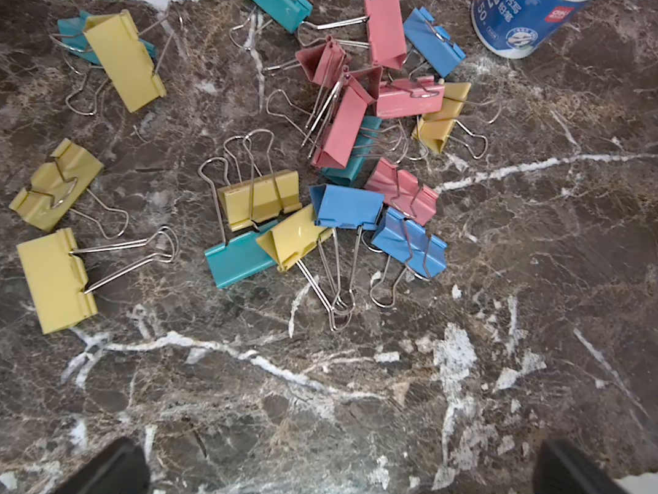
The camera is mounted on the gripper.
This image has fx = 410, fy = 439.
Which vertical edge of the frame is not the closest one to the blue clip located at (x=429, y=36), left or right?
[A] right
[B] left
[B] left
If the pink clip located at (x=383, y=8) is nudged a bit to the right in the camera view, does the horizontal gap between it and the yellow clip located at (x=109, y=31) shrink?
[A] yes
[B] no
[B] no
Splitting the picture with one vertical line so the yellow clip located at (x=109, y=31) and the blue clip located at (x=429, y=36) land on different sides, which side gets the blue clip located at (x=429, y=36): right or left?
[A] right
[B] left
[A] right
